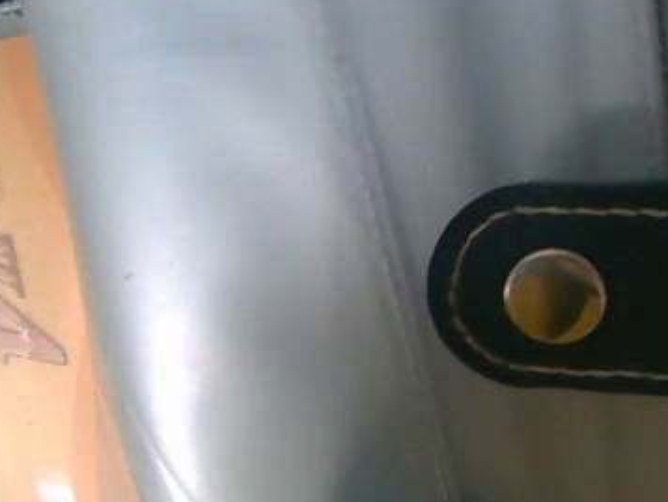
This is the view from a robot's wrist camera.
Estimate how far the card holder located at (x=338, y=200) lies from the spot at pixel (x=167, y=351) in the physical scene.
33 millimeters

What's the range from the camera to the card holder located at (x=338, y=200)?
Its depth is about 86 millimeters.

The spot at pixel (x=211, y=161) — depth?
Close to 91 millimeters.

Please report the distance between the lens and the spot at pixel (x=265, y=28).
The depth is 84 millimeters.

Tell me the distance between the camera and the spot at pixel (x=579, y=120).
I'd estimate 76 millimeters.

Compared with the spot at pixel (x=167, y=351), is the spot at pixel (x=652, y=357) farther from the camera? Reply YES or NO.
NO

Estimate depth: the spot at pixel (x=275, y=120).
Its depth is about 86 millimeters.

